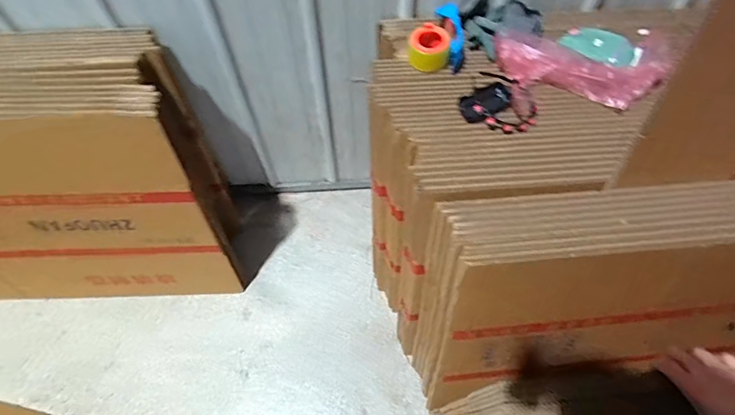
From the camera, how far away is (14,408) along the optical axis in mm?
1189

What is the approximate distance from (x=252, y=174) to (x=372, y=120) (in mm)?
742

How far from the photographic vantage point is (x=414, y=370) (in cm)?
129.2

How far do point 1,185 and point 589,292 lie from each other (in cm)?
131.2

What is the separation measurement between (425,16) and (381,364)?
100.9 centimetres

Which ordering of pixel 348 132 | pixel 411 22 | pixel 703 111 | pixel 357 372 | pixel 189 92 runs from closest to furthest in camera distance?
pixel 703 111 → pixel 411 22 → pixel 189 92 → pixel 357 372 → pixel 348 132

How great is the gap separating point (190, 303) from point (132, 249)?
0.884 ft

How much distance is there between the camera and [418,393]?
1.26m

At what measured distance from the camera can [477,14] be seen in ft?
3.44

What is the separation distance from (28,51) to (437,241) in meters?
0.97

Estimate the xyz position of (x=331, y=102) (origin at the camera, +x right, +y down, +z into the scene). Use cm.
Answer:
(-11.3, -33.2, 131.7)

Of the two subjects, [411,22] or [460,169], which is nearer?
[460,169]

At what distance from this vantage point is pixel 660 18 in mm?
1112

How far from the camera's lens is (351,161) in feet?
5.14

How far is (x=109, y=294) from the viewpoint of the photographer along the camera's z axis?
4.471ft

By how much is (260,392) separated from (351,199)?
0.76 meters

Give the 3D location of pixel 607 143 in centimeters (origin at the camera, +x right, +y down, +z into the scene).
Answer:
(49.7, -13.4, 84.7)

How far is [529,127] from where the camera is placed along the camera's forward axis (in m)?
0.84

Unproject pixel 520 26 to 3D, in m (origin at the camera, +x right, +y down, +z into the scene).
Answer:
(0.387, -0.457, 1.033)

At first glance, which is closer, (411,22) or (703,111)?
(703,111)

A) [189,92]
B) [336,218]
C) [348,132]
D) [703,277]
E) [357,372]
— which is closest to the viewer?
[703,277]

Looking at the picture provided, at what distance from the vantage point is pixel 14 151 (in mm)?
903

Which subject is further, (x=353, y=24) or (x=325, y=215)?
(x=325, y=215)
